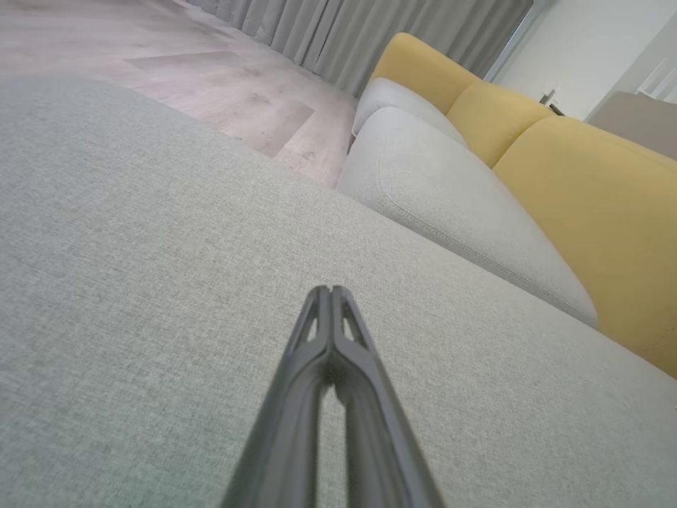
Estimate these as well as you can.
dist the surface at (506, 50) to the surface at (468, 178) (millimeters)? They're about 2941 millimeters apart.
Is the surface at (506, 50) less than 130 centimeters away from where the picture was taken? no
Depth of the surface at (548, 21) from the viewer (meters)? 2.564 meters from the camera.
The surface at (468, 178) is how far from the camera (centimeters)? I'd estimate 89.3 centimeters.
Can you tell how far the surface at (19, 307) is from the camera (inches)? I'd say 5.3 inches.
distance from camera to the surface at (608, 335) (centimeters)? Somewhere near 73.0 centimeters.
